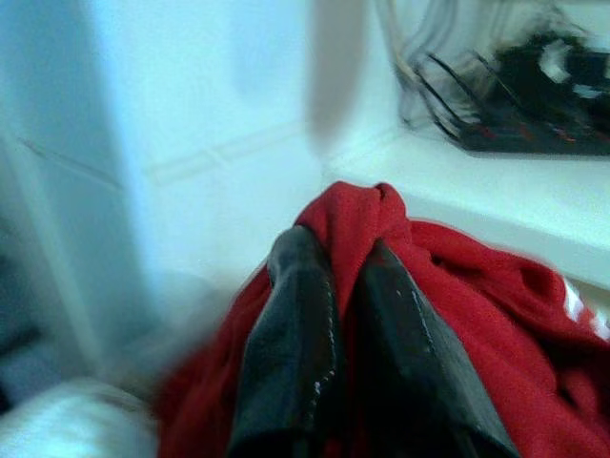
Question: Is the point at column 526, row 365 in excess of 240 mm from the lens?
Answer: No.

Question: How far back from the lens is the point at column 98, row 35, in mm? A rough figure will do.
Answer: 191 mm.

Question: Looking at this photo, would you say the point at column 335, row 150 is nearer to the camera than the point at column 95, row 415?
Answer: No.

